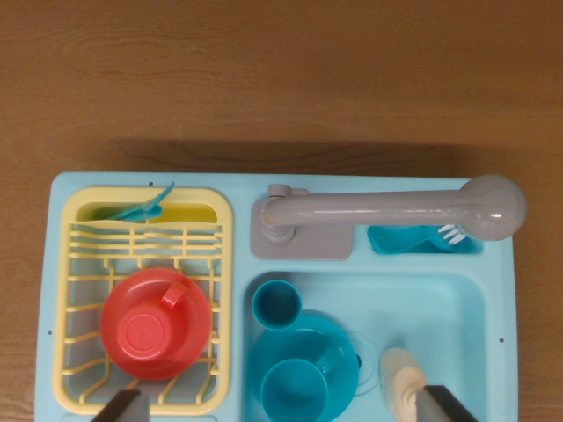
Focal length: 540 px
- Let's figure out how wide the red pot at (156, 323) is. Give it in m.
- Roughly 0.096 m
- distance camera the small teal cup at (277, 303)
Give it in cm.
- Roughly 49.5 cm
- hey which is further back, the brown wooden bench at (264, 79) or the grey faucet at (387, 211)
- The brown wooden bench
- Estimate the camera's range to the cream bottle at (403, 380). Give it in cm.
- Roughly 41.4 cm
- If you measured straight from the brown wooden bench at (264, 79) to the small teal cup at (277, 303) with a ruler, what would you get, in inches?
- Roughly 9.4 in
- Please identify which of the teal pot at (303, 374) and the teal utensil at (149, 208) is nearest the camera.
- The teal utensil
